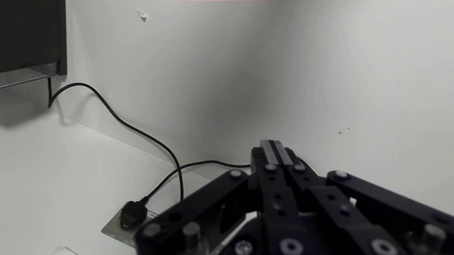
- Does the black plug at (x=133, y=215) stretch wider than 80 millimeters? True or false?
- False
